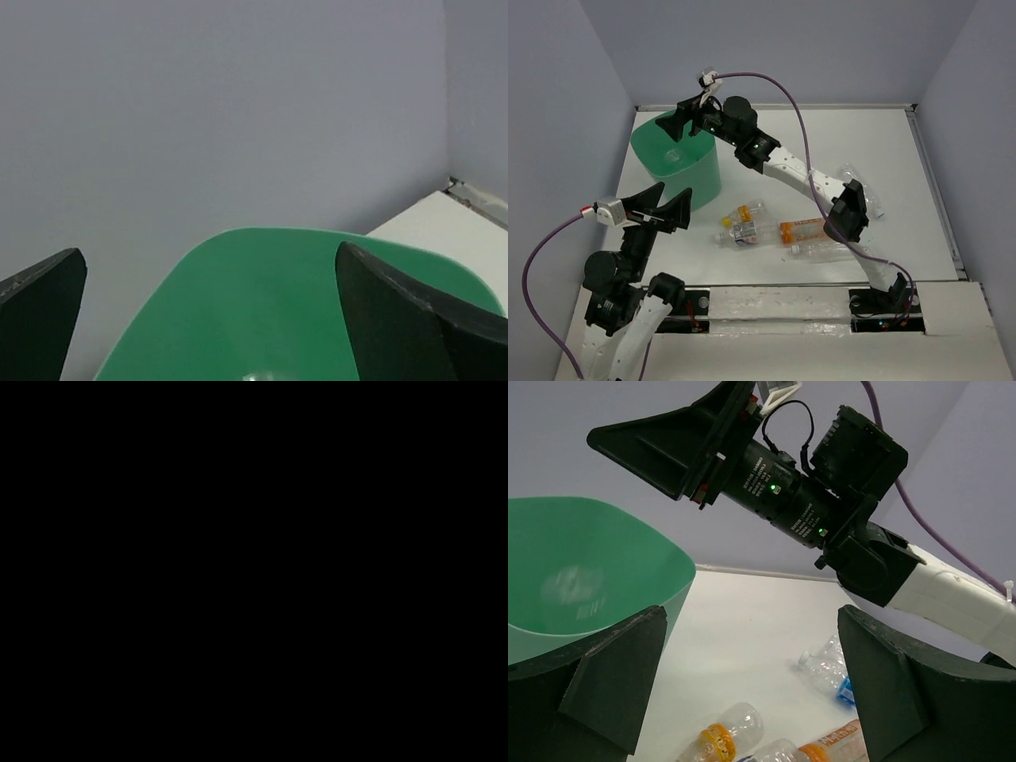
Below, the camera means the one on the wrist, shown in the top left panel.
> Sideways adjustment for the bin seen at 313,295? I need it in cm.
right: 6.8
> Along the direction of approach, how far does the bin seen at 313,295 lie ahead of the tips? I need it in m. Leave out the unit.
0.066
